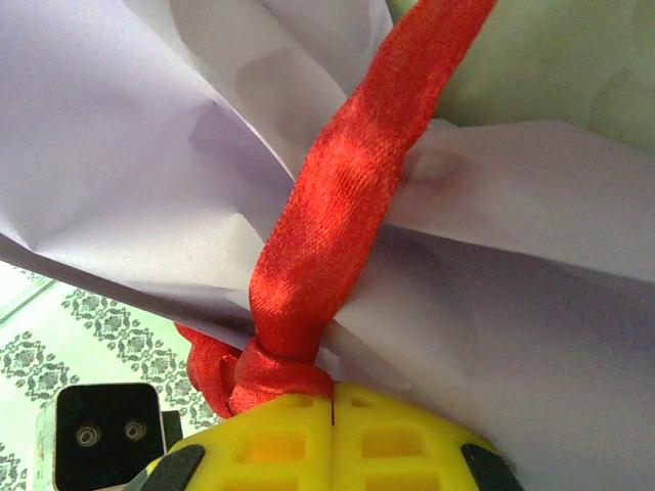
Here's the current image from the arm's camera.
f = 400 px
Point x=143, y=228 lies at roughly 99 millimeters from the camera.
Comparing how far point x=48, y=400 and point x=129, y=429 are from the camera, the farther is point x=48, y=400.
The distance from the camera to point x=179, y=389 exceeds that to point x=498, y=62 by 648 millimeters.
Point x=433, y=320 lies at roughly 68 millimeters from the camera.
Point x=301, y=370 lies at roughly 78 millimeters from the camera.
